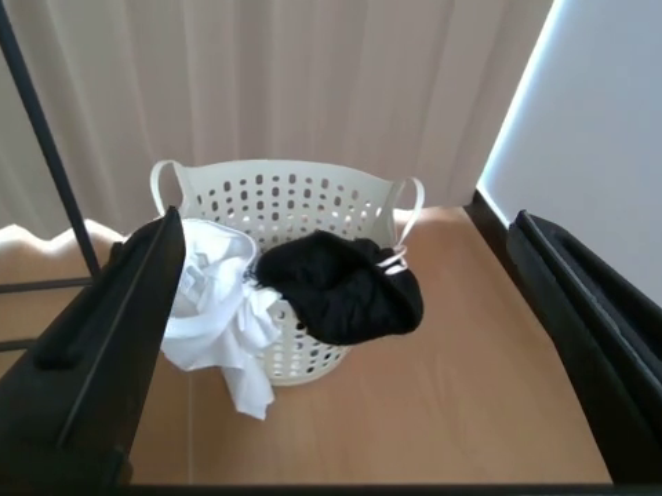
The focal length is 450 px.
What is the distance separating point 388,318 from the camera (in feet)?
2.09

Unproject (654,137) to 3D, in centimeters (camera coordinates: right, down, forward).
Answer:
(57.2, -19.7, 81.1)

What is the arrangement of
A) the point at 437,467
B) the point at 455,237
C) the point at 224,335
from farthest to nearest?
the point at 455,237 > the point at 437,467 > the point at 224,335

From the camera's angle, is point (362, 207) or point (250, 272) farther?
point (362, 207)

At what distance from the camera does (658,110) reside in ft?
2.62

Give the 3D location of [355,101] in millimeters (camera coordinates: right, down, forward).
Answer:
(55, -340, 1047)

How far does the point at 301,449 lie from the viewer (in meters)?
0.82

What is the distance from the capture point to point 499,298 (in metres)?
1.17

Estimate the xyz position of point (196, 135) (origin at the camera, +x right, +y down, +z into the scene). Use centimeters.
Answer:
(-30.5, -25.5, 101.1)

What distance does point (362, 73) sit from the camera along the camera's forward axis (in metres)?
1.00

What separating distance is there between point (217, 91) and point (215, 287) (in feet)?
1.69

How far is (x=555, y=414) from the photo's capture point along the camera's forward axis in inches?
37.08

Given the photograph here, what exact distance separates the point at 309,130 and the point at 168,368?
24.38 inches

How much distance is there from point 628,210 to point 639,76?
24.2cm

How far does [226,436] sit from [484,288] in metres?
0.74

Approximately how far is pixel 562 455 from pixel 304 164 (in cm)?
76.5

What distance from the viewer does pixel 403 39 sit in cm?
97.0

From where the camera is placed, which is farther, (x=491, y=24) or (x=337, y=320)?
(x=491, y=24)

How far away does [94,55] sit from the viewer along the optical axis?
0.84 m

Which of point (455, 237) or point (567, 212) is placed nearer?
point (567, 212)

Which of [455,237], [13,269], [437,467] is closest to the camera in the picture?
[437,467]

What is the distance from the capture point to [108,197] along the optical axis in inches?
41.08

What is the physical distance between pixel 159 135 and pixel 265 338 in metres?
0.60
